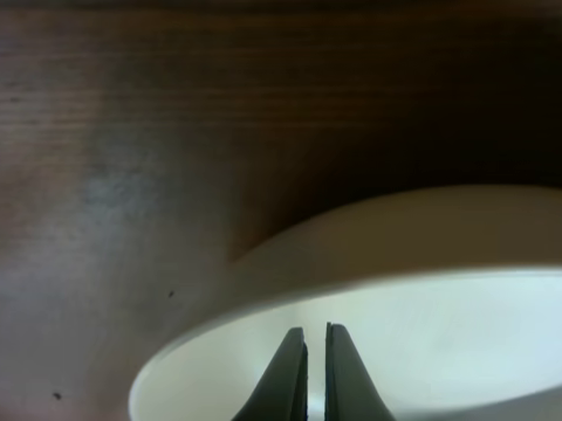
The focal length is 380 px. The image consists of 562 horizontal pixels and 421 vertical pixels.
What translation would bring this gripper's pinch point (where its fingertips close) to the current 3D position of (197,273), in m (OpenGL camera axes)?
(-0.038, 0.011, -0.051)

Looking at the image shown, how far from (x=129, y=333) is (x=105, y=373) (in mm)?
55

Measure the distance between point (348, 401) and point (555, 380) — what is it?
5.81 inches

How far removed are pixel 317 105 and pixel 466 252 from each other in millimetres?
50

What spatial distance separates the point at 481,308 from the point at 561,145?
0.062 meters

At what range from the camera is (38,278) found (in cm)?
16.6

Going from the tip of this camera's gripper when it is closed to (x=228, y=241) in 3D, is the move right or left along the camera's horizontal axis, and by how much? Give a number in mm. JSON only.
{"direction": "left", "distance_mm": 24}

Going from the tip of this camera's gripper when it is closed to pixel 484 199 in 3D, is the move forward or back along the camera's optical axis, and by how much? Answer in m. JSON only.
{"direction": "back", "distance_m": 0.018}

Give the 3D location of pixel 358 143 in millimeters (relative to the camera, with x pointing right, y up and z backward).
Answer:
(21, 18, -99)

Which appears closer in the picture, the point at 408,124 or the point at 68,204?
the point at 408,124

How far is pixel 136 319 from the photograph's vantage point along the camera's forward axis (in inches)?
6.92

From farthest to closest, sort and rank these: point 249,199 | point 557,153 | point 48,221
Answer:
point 48,221 → point 249,199 → point 557,153

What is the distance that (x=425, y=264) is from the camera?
65 mm

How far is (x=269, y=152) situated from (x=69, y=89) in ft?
0.181

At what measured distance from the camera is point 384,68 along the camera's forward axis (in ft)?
0.281

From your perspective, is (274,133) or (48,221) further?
(48,221)

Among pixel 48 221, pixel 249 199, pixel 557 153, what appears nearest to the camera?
pixel 557 153

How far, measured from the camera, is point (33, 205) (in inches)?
5.35

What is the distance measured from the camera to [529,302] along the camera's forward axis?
12.1 centimetres

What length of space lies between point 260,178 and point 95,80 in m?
0.050

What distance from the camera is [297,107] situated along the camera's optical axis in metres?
0.095

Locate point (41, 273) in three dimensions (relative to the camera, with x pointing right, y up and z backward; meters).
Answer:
(-0.098, -0.026, -0.162)

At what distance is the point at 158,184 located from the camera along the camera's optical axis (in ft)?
0.393

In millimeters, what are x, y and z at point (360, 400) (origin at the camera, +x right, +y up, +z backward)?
(13, -32, -62)

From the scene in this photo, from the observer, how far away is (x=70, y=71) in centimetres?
10.0

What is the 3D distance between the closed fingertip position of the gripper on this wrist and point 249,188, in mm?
48
